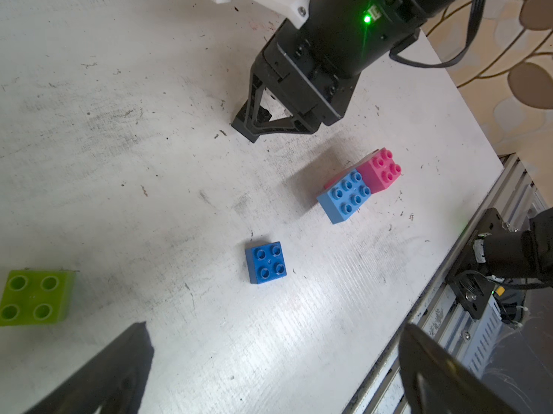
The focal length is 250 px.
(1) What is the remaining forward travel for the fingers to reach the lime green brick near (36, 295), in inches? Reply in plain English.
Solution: Measured along the approach axis, the fingertips are short of the lime green brick near (36, 295) by 2.2 inches.
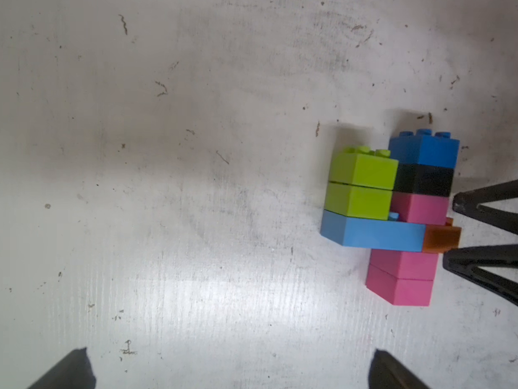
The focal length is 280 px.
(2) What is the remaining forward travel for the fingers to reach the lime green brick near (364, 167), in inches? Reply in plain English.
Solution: Measured along the approach axis, the fingertips are short of the lime green brick near (364, 167) by 4.6 inches.
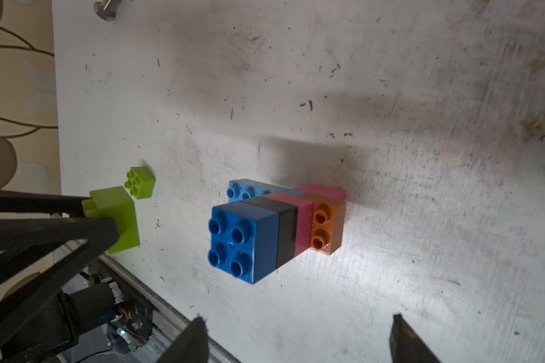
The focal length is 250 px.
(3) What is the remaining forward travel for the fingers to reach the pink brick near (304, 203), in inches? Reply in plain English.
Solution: Measured along the approach axis, the fingertips are short of the pink brick near (304, 203) by 3.1 inches.
